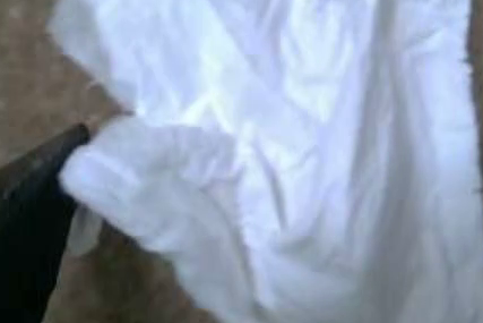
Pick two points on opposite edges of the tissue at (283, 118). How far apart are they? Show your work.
True span ≈ 7.3 cm
Edges: (109, 127), (475, 110)
Span in the image = √((475 − 109)² + (127 − 110)²) = 366 px
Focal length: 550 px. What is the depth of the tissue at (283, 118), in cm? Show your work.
Distance = focal length × true span / span in the image = 550 × 7.3 / 366 = 11.0 cm
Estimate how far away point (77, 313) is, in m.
0.113
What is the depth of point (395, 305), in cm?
10.1
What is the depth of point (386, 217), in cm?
10.2
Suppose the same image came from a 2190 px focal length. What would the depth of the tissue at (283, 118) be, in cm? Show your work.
Distance = focal length × true span / span in the image = 2190 × 7.3 / 366 = 43.7 cm
